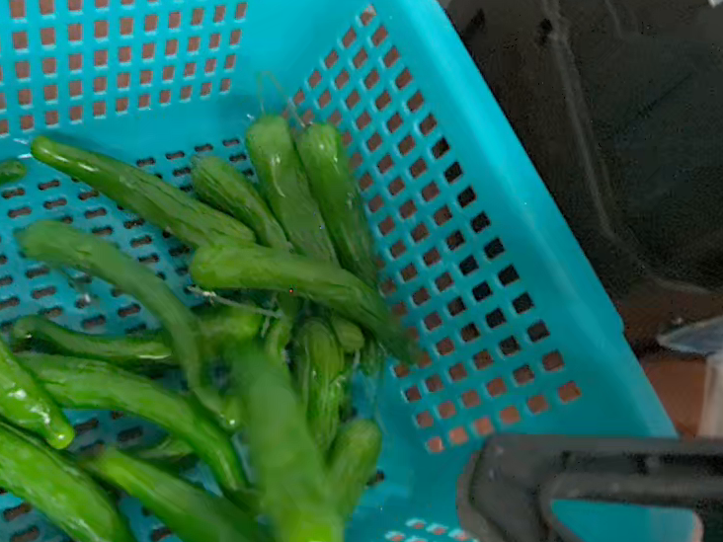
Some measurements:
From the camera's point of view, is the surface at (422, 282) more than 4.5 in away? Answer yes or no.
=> Yes.
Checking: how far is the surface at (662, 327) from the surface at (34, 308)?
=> Roughly 9.8 in in a straight line.
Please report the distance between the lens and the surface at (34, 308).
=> The depth is 9.9 in.
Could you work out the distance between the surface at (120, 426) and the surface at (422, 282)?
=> That's roughly 5.1 in.
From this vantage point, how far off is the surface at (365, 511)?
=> It's about 11.3 in away.
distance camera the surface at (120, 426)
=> The surface at (120, 426) sits about 9.9 in away.
